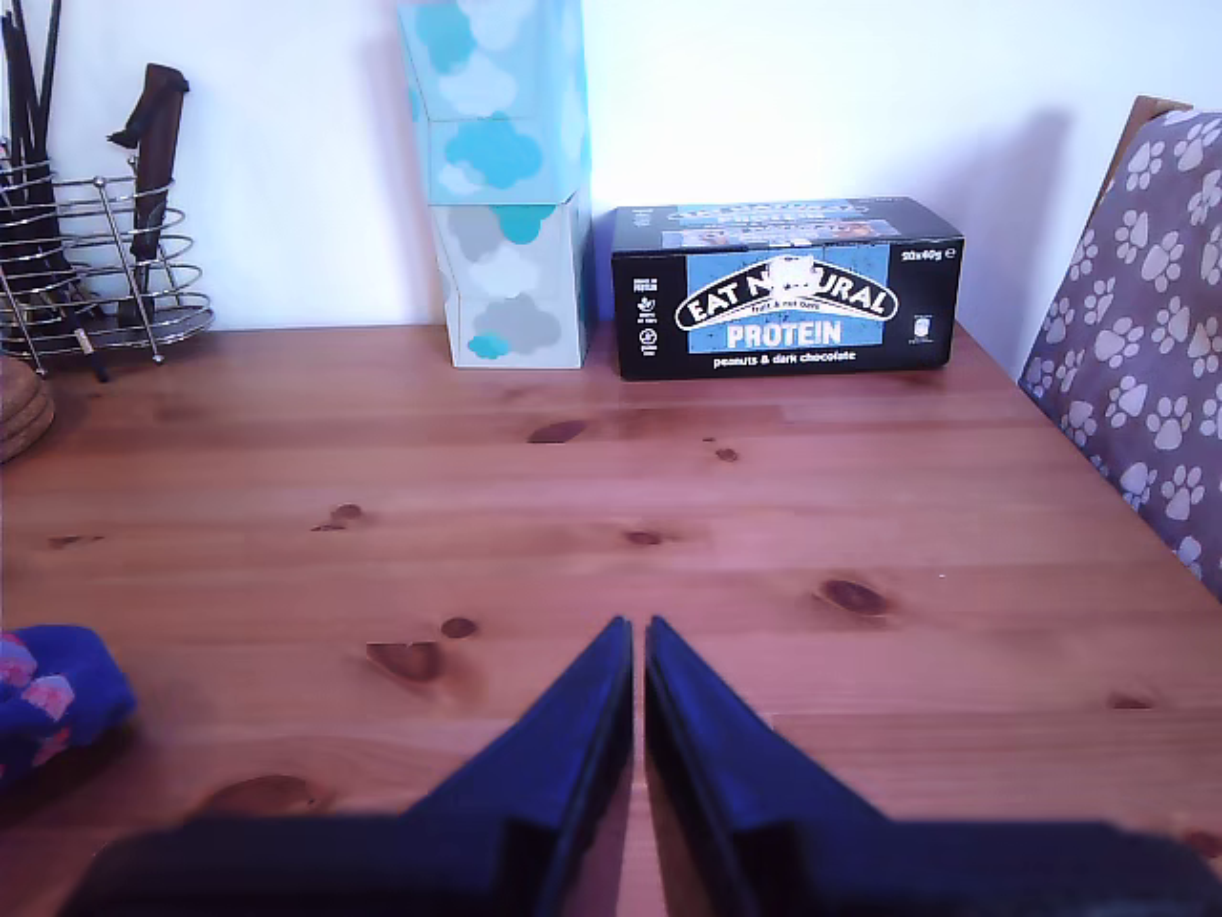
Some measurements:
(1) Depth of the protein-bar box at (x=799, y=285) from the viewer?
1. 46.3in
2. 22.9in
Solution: 2
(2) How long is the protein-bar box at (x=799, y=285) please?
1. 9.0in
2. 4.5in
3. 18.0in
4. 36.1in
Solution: 1
